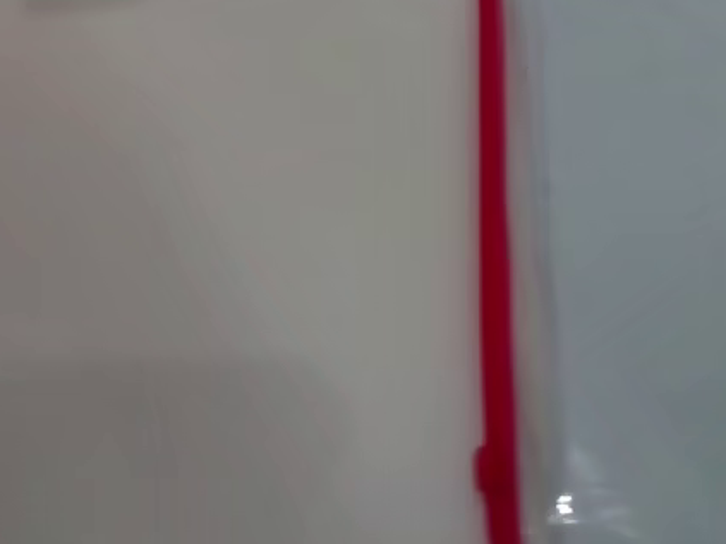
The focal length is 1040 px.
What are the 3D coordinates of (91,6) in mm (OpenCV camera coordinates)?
(-95, -94, 364)

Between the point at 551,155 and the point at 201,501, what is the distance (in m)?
0.159

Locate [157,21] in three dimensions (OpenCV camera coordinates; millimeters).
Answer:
(-72, -88, 362)

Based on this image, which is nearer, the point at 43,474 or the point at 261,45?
the point at 43,474

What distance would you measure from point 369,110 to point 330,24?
0.045m

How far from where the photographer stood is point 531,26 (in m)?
0.374

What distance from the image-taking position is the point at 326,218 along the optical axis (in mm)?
312

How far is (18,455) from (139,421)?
0.097 feet

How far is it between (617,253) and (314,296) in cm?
9.2

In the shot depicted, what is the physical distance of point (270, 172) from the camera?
0.322 m

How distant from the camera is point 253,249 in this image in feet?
0.994

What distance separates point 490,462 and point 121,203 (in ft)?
0.436

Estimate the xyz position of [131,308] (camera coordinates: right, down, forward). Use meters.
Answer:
(-0.064, 0.010, 0.287)

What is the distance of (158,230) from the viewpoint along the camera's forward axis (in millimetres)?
305

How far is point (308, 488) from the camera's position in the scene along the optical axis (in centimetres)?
25.7

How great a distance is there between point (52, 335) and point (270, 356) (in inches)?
2.29

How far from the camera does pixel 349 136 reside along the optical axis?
0.334m

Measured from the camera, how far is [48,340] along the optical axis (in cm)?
27.9

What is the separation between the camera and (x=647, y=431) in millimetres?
273

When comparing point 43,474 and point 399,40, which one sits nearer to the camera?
point 43,474

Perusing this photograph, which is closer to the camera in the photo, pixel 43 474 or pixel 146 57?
pixel 43 474
